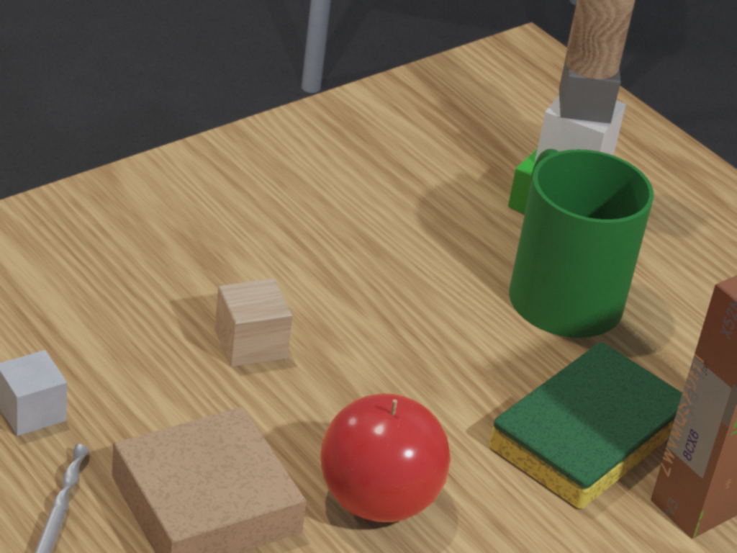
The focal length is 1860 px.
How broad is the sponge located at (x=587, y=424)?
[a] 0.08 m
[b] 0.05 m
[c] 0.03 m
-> [a]
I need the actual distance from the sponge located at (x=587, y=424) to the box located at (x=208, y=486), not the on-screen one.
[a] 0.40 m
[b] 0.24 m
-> [b]
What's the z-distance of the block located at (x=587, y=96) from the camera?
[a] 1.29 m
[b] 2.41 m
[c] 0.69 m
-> [a]
